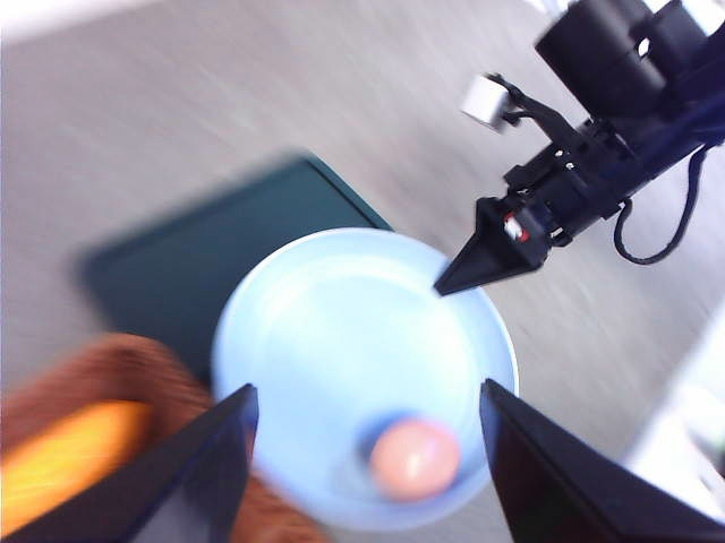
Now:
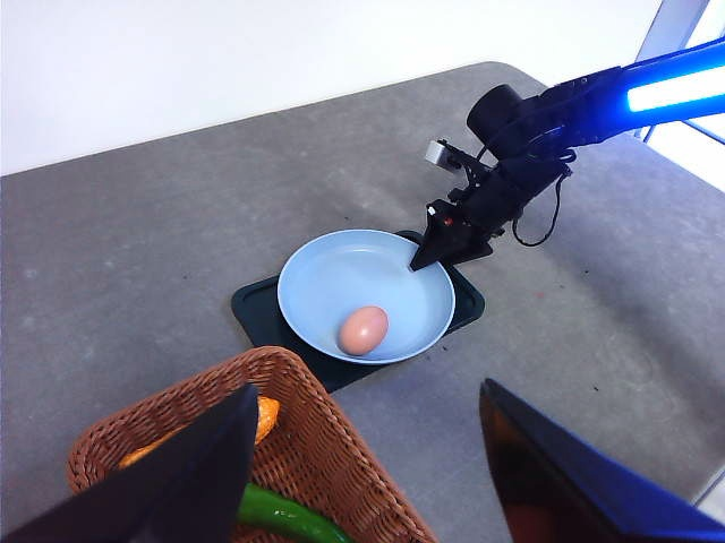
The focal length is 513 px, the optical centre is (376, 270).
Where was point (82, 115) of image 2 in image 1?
out of view
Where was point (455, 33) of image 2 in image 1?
out of view
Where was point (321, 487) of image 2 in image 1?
hidden
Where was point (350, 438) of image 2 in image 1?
hidden
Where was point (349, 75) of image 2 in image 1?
out of view
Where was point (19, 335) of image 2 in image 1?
out of view
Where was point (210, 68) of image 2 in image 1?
out of view
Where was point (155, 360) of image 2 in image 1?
out of view
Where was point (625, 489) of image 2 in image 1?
on the gripper
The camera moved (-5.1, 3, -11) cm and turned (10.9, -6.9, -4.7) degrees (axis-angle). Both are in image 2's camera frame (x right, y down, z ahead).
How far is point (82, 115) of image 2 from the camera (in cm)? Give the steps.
In image 1: out of view, so can't triangulate
Depth by eye ≈ 71.6 cm
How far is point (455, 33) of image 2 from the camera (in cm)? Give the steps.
In image 1: out of view, so can't triangulate
Depth by eye ≈ 105.1 cm
